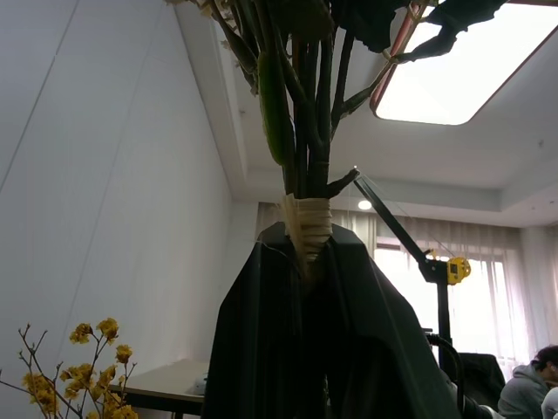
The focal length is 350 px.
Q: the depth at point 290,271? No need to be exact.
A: 7 centimeters
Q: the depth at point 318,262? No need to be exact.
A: 8 centimeters
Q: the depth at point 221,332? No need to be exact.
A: 6 centimeters
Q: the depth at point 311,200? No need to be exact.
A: 8 centimeters
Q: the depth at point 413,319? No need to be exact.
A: 6 centimeters
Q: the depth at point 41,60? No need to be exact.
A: 77 centimeters
